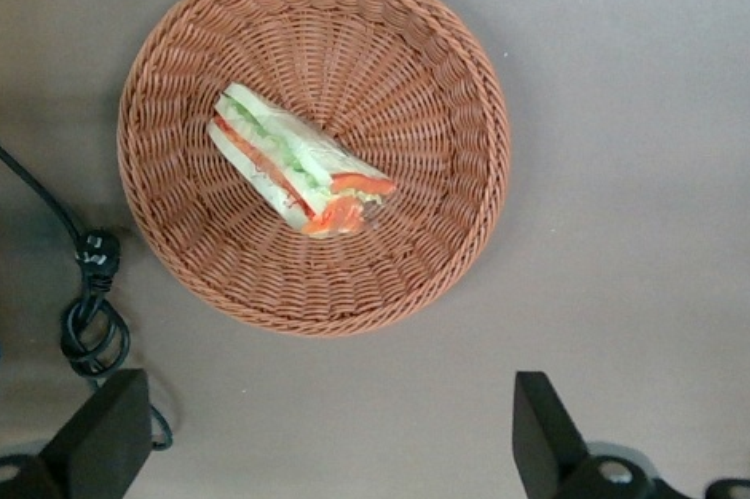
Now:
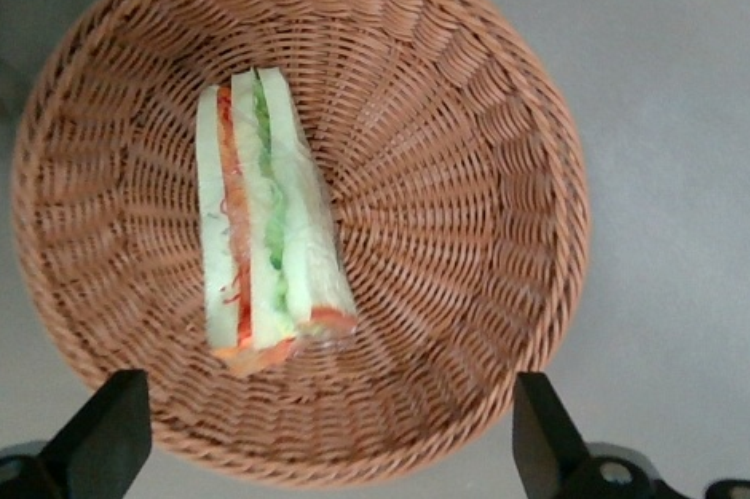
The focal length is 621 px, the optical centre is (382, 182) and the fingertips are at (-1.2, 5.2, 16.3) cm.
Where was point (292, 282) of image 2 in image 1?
[313, 172]
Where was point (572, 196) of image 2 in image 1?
[470, 53]
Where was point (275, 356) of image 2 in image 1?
[337, 221]
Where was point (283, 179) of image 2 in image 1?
[274, 130]
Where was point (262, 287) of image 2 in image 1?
[300, 185]
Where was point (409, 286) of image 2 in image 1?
[407, 167]
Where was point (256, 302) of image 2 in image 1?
[302, 194]
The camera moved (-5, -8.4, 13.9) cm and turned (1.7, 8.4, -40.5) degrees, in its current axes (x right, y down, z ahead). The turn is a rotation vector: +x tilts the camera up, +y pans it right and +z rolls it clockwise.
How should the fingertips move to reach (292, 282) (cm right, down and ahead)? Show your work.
In image 1: (313, 172)
Lens distortion: small
Corrected for the turn = (313, 172) rotated by (-1.7, -8.4, 40.5) degrees = (244, 114)
Shift in y = 114 - 282 = -168 px
Pixels from centre = 114 - 182 = -68 px
Depth = (focal length * move down - pixels from centre * move ahead) / shift = (621 * (-8.4) - (-68) * 13.9) / (-168) = (-5216.4 - (-945.2)) / (-168) = -4271.2 / (-168) = 25.4 cm
Right of the camera = (x - centre x) * depth / focal length = (292 - 382) * 25.4 / 621 = -3.7 cm
Down from the camera = (y - centre y) * depth / focal length = (282 - 182) * 25.4 / 621 = 4.1 cm
From the fingertips = (right, down, depth) - fingertips = (-3.7, 4.1, 25.4) - (-1.2, 5.2, 16.3) = (-2.5, -1.1, 9.1) cm
Between the fingers? no
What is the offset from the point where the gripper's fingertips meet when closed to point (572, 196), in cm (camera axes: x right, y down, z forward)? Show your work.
In image 1: (470, 53)
Lens distortion: small
Corrected for the turn = (470, 53) rotated by (-1.7, -8.4, 40.5) degrees = (440, 128)
Shift in x = 440 - 572 = -132 px
Pixels from centre = 440 - 382 = 58 px
Depth = (focal length * move right - pixels from centre * move ahead) / shift = (621 * (-5) - 58 * 13.9) / (-132) = (-3105 - 806.2) / (-132) = -3911.2 / (-132) = 29.6 cm
Right of the camera = (x - centre x) * depth / focal length = (572 - 382) * 29.6 / 621 = 9.1 cm
Down from the camera = (y - centre y) * depth / focal length = (196 - 182) * 29.6 / 621 = 0.7 cm
From the fingertips = (right, down, depth) - fingertips = (9.1, 0.7, 29.6) - (-1.2, 5.2, 16.3) = (10.3, -4.5, 13.3) cm
Between the fingers? no
